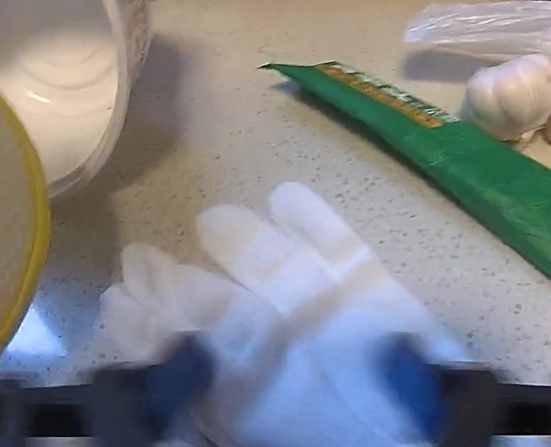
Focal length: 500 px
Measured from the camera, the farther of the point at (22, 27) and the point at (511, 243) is the point at (22, 27).
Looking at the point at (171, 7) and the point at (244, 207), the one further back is the point at (171, 7).
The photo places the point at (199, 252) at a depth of 204 millimetres.
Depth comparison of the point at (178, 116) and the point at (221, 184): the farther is the point at (178, 116).
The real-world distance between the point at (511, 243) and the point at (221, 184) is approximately 129 millimetres.
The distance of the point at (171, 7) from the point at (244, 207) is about 225 millimetres.
